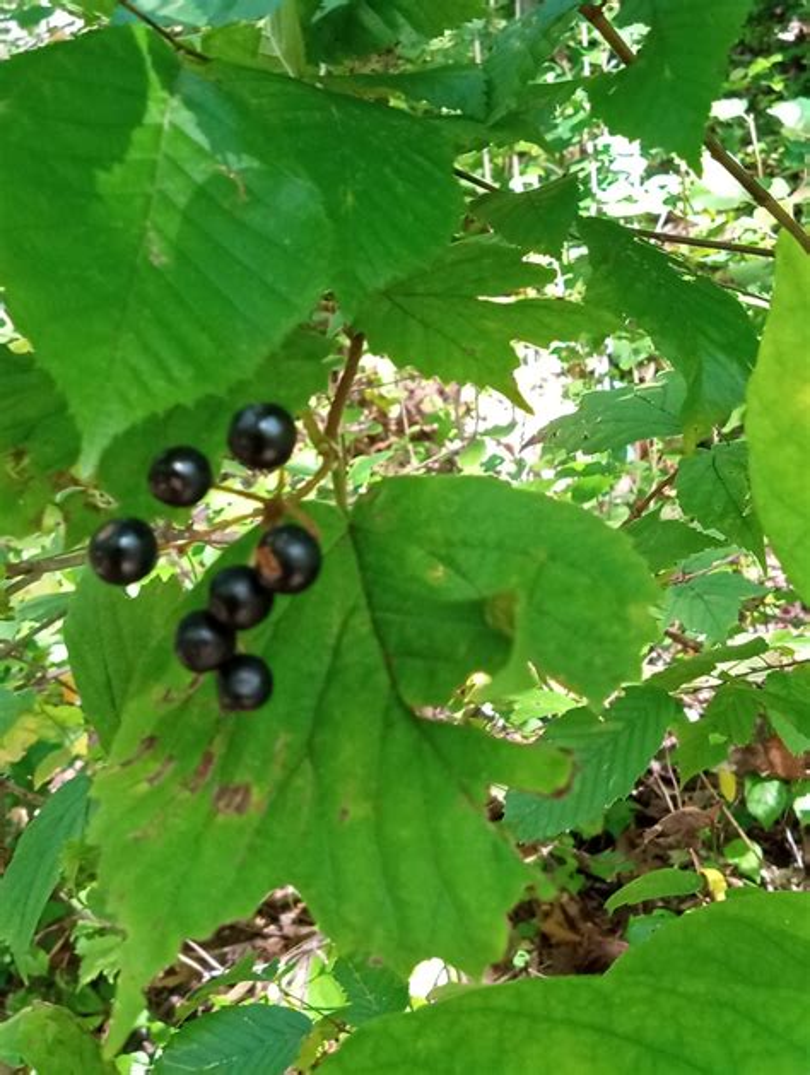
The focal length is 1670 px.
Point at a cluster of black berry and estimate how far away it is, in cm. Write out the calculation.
Location: (226, 585)
Endpoints: (223, 704), (240, 411)
Size in pixels = √((240 - 223)² + (704 - 411)²) = 293 px
True size ≈ 3.3 cm
Distance from the camera = focal length · true size / size in pixels = 1670 · 3.3 / 293 = 18.8 cm
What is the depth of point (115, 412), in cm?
17.0
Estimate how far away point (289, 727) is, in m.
0.192
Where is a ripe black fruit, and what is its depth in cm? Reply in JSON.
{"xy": [123, 551], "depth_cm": 19.2}
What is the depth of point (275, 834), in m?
0.190
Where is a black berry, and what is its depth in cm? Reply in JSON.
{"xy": [287, 559], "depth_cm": 18.9}
